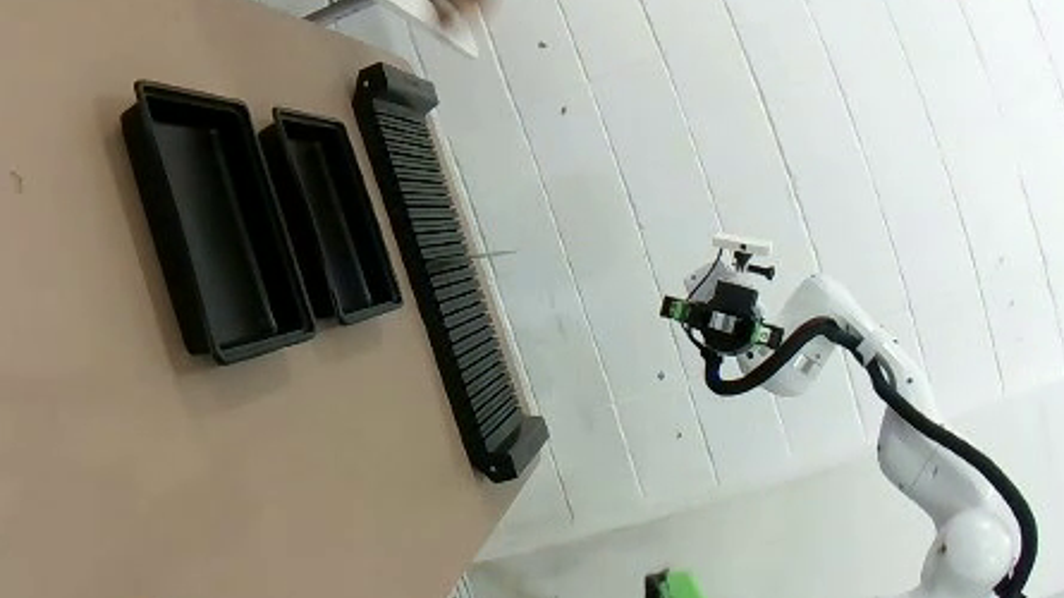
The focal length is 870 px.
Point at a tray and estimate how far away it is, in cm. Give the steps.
Position in the image: (197, 166)
Endpoints: (174, 88), (256, 356)
Apparent span = sqrt((256 - 174)^2 + (356 - 88)^2) = 280 px
Physical span: about 18.9 cm
Distance = focal length * physical span / apparent span = 870 * 18.9 / 280 = 58.7 cm
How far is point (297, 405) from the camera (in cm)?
64.4
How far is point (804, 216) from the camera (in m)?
1.87
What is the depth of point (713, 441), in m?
2.02
